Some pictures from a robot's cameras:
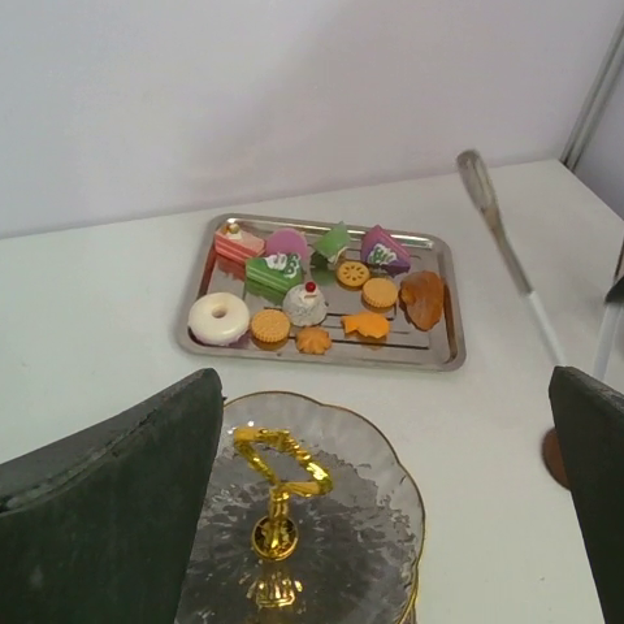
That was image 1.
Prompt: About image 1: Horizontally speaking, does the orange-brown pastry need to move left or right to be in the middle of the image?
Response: left

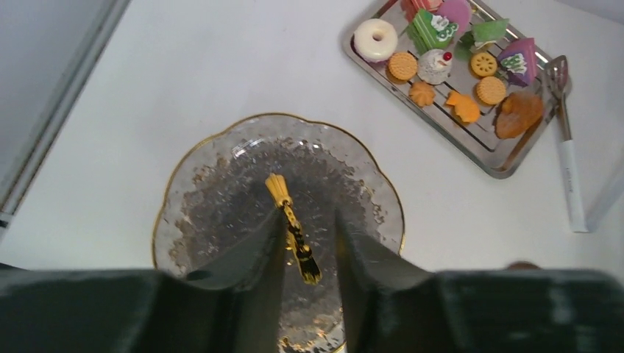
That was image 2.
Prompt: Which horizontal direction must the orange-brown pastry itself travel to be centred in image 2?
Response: left

